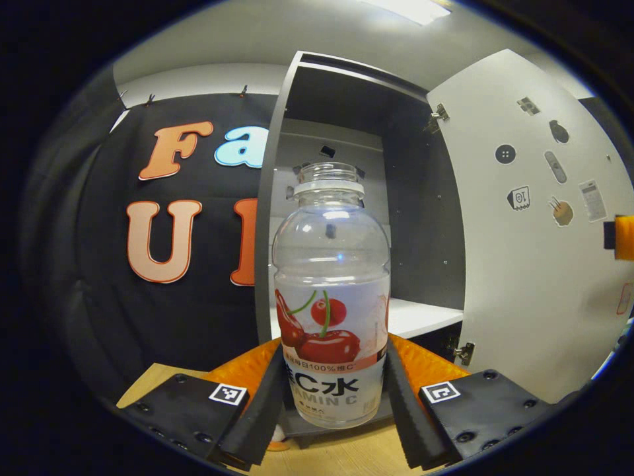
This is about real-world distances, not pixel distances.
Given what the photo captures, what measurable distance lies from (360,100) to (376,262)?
578 mm

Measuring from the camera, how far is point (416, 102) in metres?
0.405

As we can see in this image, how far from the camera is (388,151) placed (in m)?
0.635

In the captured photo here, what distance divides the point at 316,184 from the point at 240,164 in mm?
662

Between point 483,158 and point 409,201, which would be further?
point 409,201

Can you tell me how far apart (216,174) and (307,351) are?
2.327 ft

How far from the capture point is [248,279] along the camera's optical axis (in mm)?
608

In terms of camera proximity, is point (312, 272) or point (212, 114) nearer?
point (312, 272)

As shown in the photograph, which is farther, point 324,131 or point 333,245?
point 324,131

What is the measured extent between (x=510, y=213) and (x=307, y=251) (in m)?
0.338

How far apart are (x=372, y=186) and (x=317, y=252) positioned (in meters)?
0.604

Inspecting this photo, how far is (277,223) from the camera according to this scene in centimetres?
53.5

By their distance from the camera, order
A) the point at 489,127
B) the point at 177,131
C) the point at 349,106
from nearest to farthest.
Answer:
1. the point at 489,127
2. the point at 349,106
3. the point at 177,131

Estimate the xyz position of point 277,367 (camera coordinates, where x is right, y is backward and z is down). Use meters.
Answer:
(-0.024, -0.097, 0.082)

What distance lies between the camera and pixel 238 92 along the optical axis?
70.1cm

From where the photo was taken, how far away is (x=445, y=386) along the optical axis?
0.055 m

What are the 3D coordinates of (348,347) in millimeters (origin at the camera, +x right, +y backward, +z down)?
(14, -88, 60)

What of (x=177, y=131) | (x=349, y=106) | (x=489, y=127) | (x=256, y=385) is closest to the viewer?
(x=256, y=385)

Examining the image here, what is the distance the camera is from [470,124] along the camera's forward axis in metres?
0.280

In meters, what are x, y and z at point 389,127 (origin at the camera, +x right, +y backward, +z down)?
(0.240, -0.598, -0.432)

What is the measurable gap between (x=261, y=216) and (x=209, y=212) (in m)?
0.491

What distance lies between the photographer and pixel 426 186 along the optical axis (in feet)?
1.528

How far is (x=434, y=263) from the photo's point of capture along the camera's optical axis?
1.420ft
